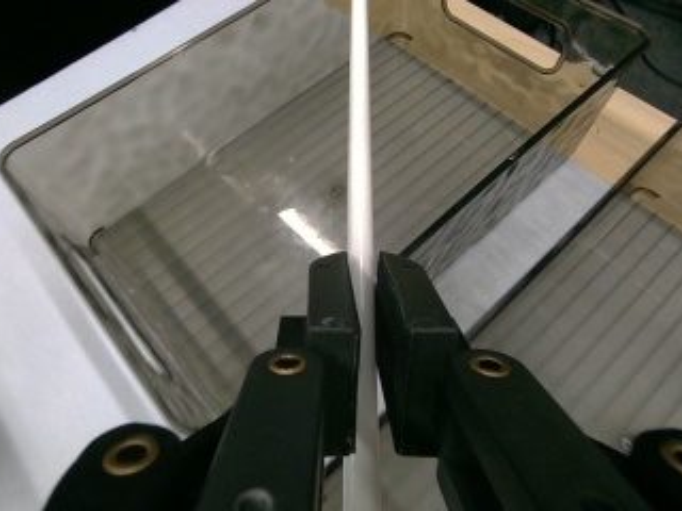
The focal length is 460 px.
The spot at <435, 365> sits 7.4cm from the camera.
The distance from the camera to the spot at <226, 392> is 22.0cm.
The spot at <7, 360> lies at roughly 22.7cm from the camera.
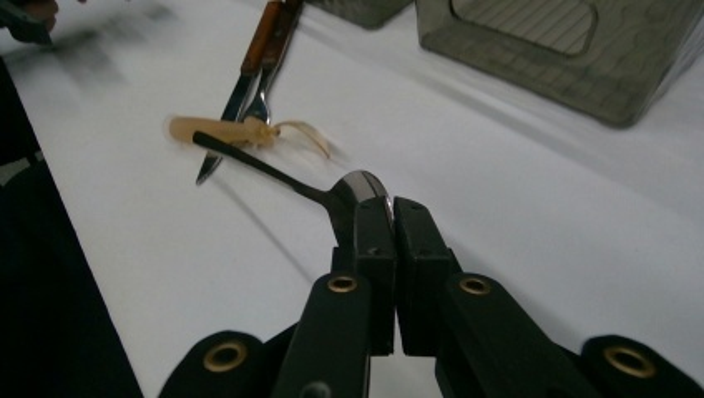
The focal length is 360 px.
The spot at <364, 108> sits 24.2cm from the camera.
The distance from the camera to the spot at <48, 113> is 33.4cm.
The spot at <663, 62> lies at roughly 15.8cm from the camera.
